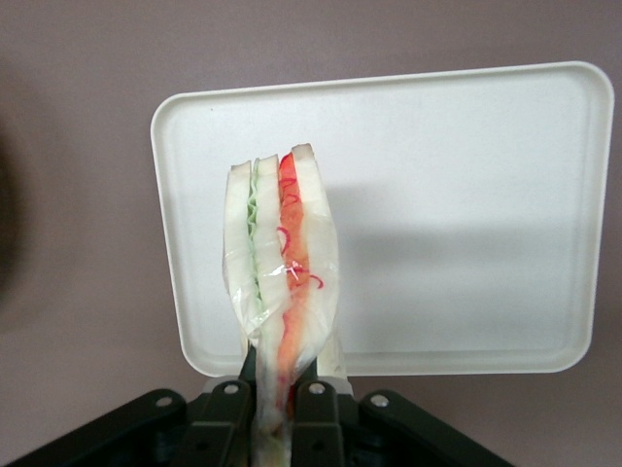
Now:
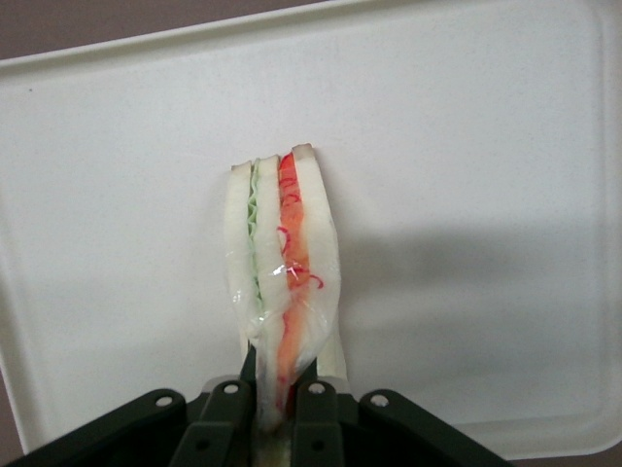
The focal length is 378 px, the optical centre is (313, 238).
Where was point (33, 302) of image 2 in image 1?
[194, 250]
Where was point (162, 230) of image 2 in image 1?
hidden
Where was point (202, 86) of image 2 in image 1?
[327, 117]
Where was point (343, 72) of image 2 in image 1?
[422, 116]
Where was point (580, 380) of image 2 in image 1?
[553, 328]
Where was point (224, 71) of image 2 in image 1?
[344, 108]
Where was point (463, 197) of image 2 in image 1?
[490, 203]
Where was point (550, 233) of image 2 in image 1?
[544, 231]
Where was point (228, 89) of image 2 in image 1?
[345, 120]
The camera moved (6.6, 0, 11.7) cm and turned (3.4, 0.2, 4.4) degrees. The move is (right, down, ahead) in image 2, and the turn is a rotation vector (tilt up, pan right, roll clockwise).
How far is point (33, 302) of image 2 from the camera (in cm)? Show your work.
In image 1: (194, 250)
Lens distortion: small
Without the rotation = (194, 250) rotated by (-3.4, -0.2, -4.4) degrees = (194, 282)
Shift in x = 194 - 33 = 161 px
Pixels from centre = 194 - 313 = -119 px
Depth = (focal length * move right - pixels from centre * move ahead) / shift = (378 * 6.6 - (-119) * 11.7) / 161 = (2494.8 - (-1392.3)) / 161 = 3887.1 / 161 = 24.1 cm
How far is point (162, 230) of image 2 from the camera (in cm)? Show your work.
In image 1: hidden, so can't triangulate
Depth by eye: about 22.6 cm
